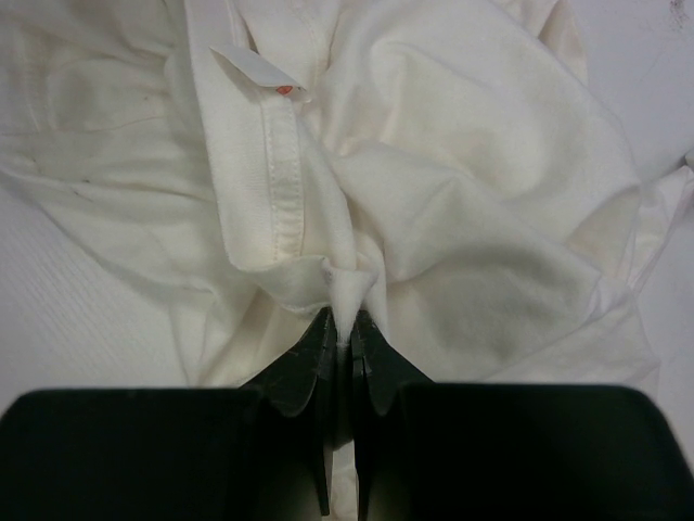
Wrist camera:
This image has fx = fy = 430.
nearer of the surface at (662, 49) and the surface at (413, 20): the surface at (413, 20)
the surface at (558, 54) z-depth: 22.3 cm
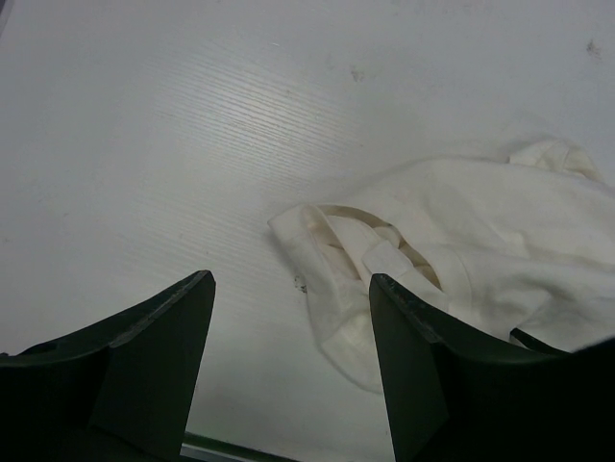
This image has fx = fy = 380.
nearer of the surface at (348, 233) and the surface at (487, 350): the surface at (487, 350)
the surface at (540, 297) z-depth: 27.0 cm
